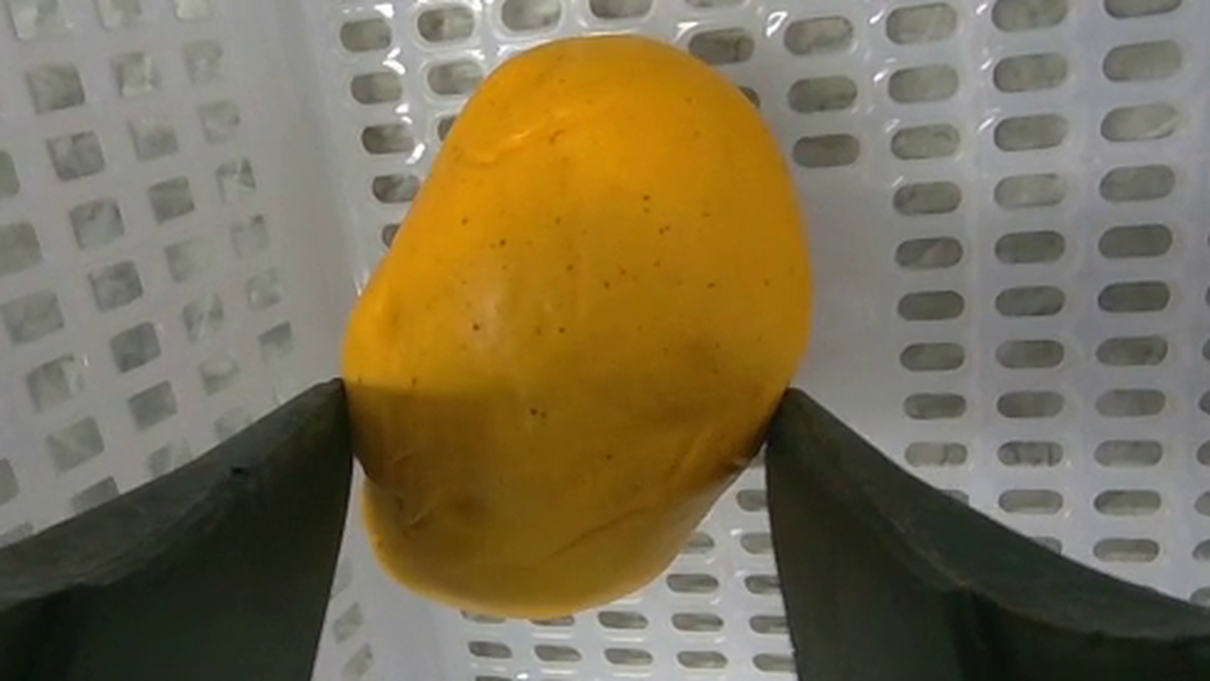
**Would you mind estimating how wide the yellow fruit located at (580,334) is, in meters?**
0.056 meters

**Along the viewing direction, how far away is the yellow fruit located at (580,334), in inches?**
4.8 inches

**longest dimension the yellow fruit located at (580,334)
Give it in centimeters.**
8.3 centimeters

